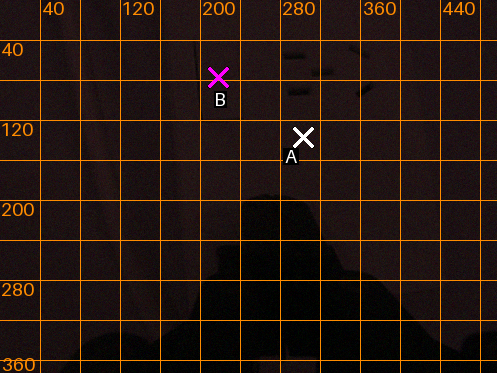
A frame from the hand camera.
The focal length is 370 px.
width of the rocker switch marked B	1.3 centimetres
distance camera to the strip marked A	12.0 centimetres
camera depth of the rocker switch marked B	12.0 centimetres
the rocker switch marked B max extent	2.9 centimetres
